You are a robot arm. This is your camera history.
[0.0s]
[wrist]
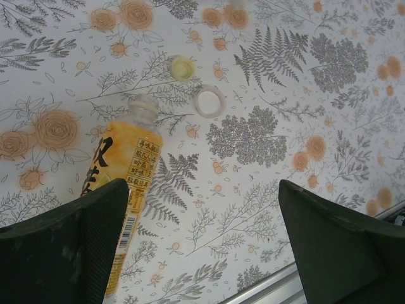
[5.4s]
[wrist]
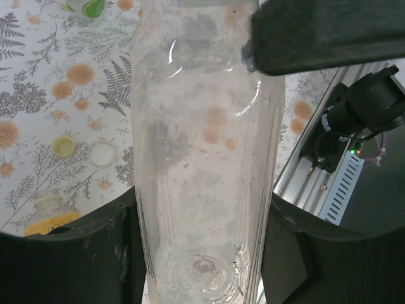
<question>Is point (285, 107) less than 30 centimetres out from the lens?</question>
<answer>No</answer>
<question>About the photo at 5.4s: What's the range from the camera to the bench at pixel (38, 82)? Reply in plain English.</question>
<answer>That's 39.0 centimetres.</answer>
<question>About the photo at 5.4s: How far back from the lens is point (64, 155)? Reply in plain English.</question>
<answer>36.3 centimetres or so.</answer>
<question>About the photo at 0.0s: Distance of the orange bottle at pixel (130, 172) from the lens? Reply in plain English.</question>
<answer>The orange bottle at pixel (130, 172) sits about 22.8 centimetres away.</answer>
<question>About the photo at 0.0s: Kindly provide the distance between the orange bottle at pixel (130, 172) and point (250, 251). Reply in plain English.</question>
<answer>Roughly 20.6 centimetres in a straight line.</answer>
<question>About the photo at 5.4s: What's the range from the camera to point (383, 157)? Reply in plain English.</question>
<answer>Maybe 49.1 centimetres.</answer>
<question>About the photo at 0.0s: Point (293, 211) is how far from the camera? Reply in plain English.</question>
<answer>Approximately 12.3 centimetres.</answer>
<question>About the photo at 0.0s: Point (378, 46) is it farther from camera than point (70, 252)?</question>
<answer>Yes</answer>
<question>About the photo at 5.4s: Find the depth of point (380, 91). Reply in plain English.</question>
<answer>Roughly 35.4 centimetres.</answer>
